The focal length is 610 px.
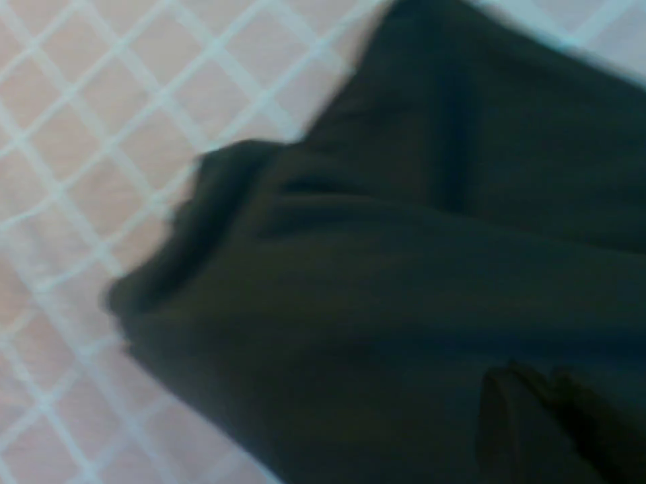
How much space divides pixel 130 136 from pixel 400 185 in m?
0.165

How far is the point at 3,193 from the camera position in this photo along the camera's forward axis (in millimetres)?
374

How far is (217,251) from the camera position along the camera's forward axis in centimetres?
31.8

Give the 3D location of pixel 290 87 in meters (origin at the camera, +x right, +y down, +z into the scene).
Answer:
(-0.018, -0.086, 0.339)

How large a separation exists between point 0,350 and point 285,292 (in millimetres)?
183

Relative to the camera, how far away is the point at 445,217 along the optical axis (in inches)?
11.35

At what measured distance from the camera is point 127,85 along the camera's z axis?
0.368 metres

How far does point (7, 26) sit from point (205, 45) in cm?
14.8

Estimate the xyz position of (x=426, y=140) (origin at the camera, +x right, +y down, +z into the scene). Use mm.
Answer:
(52, -51, 310)

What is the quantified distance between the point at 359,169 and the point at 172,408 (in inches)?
6.27

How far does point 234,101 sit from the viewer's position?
0.347 meters

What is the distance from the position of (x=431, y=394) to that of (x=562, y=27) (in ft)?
0.628

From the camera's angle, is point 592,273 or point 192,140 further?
point 192,140

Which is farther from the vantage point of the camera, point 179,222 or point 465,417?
point 179,222

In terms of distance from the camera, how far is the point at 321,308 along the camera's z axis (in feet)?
0.937

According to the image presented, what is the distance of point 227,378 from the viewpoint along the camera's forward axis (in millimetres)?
295

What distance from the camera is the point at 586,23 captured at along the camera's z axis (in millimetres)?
306

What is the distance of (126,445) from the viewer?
319 mm

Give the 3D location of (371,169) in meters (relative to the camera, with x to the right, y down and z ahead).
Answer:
(0.025, -0.037, 0.315)

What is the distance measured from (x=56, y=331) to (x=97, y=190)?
0.085m
